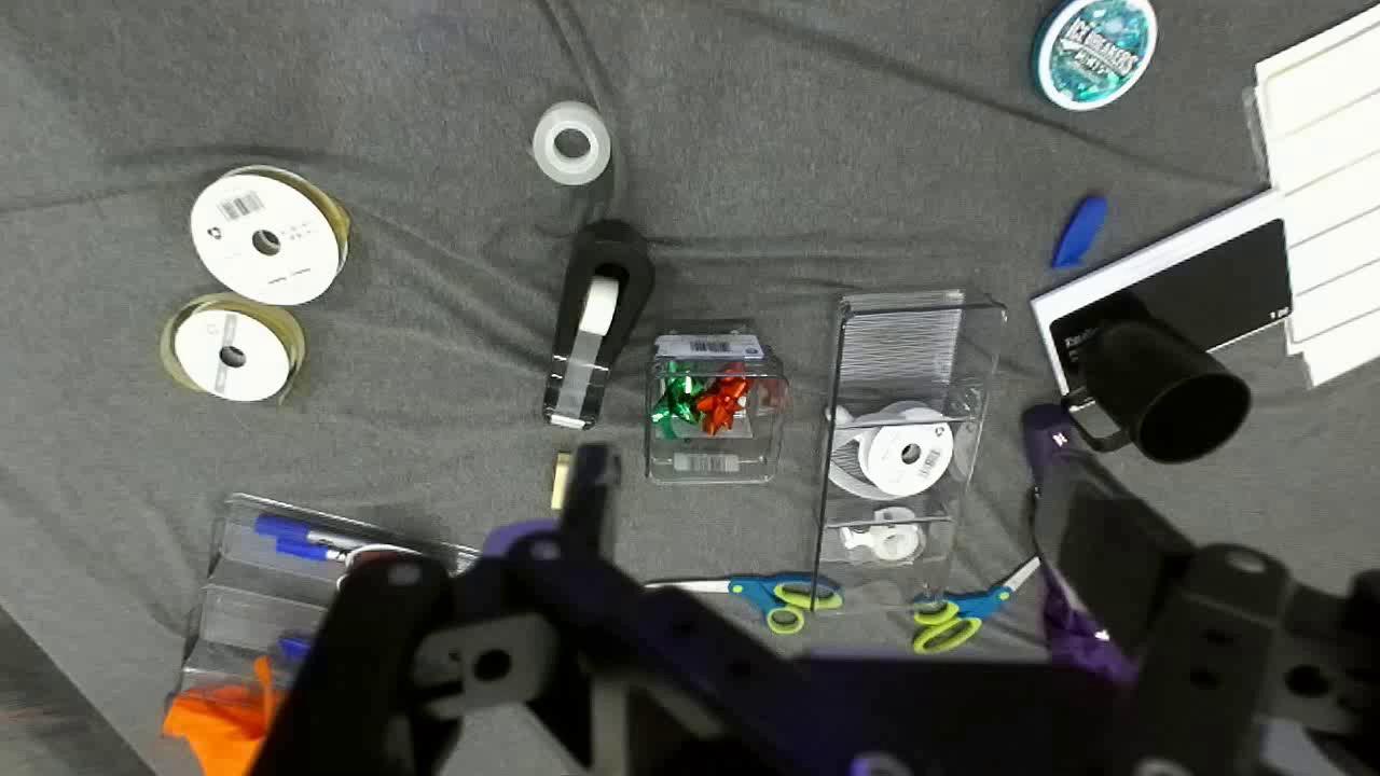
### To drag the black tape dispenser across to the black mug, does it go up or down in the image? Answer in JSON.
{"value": "down"}

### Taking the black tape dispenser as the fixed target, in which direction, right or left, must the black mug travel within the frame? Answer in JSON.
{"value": "left"}

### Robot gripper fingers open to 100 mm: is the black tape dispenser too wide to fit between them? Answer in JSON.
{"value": false}

